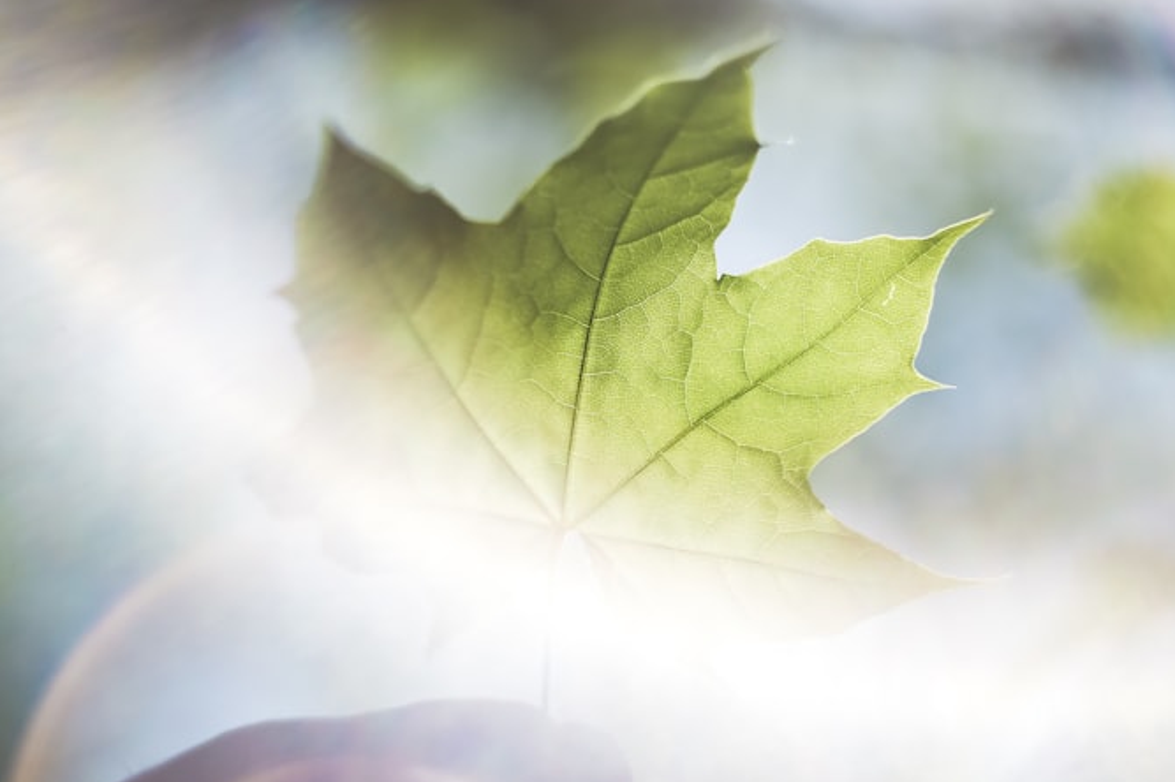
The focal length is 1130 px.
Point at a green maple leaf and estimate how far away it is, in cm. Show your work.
Position in the image: (605, 374)
Endpoints: (288, 295), (932, 384)
Span in pixels = √((932 - 288)² + (384 - 295)²) = 650 px
Physical span ≈ 8.8 cm
Distance = focal length · physical span / span in pixels = 1130 · 8.8 / 650 = 15.3 cm
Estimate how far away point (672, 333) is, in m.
0.149
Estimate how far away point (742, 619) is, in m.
0.164
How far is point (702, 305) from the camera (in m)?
0.147
